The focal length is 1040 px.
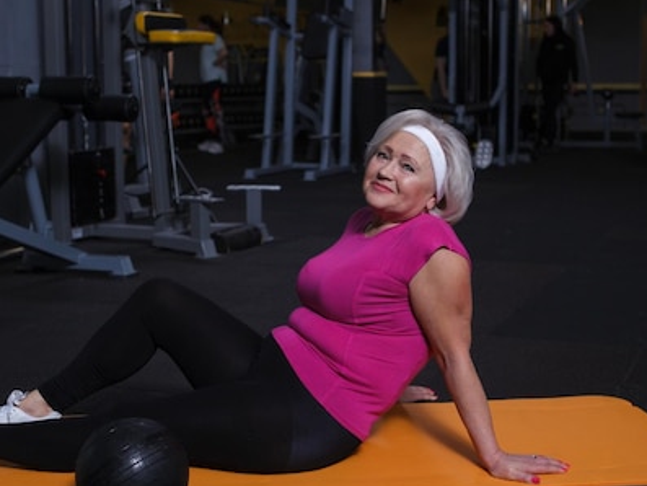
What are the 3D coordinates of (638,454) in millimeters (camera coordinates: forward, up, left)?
(2053, -415, -618)

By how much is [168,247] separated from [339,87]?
4.42 metres

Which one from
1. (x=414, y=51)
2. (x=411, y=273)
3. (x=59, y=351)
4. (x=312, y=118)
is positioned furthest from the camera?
(x=414, y=51)

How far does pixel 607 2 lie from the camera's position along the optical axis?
1505cm

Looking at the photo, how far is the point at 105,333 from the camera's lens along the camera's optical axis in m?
1.99

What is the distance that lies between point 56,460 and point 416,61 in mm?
14651

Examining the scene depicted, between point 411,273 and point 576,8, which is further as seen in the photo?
point 576,8

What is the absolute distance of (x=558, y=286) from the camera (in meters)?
3.85

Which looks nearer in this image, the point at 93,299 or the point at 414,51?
the point at 93,299

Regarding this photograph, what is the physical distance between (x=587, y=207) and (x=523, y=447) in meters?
4.23

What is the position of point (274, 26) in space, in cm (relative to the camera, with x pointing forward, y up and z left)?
(741, 154, 35)

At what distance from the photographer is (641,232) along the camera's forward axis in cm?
514

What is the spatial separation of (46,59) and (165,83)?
53 cm

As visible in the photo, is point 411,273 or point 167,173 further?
point 167,173

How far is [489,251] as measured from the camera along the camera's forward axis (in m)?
4.64

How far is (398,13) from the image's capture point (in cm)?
1598

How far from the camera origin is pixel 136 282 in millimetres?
3925

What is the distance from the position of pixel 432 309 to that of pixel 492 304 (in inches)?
72.3

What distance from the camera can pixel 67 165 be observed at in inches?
170

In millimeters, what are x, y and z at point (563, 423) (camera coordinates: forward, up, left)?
(2237, -387, -514)

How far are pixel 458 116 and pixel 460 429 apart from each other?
6.36 m

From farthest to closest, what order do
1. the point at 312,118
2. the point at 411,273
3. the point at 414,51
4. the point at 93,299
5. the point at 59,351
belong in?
the point at 414,51 → the point at 312,118 → the point at 93,299 → the point at 59,351 → the point at 411,273

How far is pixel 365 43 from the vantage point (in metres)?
9.08
